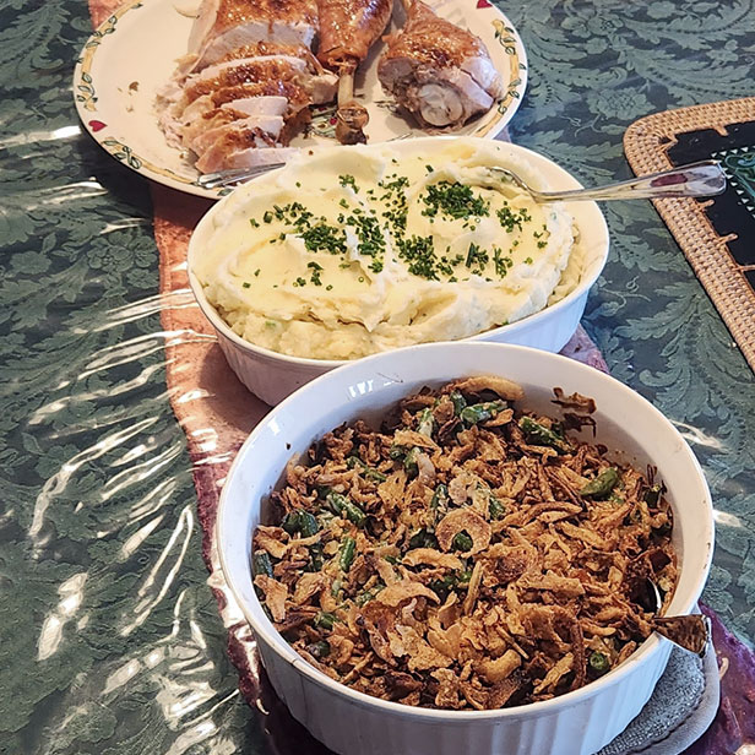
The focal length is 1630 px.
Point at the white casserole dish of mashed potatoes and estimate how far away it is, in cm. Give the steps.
Position in the image: (389, 256)
Endpoints: (193, 283), (604, 229)
Size in pixels = √((604 − 193)² + (283 − 229)²) = 415 px
True size ≈ 24.6 cm
Depth = focal length × true size ÷ size in pixels = 1630 × 24.6 ÷ 415 = 96.6 cm
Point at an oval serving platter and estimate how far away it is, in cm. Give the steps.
Position in the image: (163, 42)
Endpoints: (75, 85), (521, 50)
Size in pixels = √((521 − 75)² + (85 − 50)²) = 447 px
True size ≈ 32.5 cm
Depth = focal length × true size ÷ size in pixels = 1630 × 32.5 ÷ 447 = 118.5 cm
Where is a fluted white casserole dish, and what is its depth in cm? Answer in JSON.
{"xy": [462, 731], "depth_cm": 75.0}
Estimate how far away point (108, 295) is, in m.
1.061
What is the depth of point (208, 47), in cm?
114.8
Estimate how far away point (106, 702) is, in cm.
85.6
